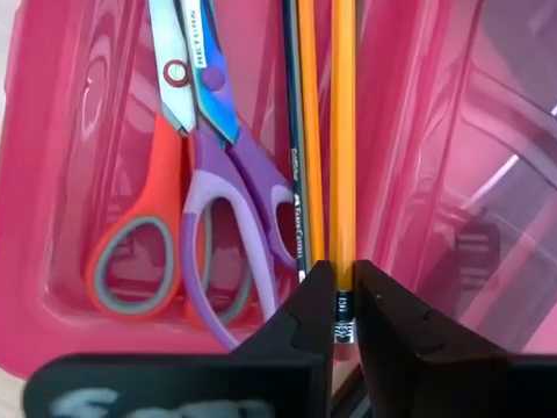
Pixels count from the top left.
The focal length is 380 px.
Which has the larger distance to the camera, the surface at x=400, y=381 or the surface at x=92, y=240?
The surface at x=92, y=240
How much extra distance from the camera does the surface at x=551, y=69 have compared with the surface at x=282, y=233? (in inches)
1.4 in
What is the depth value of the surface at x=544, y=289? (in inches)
9.5 in
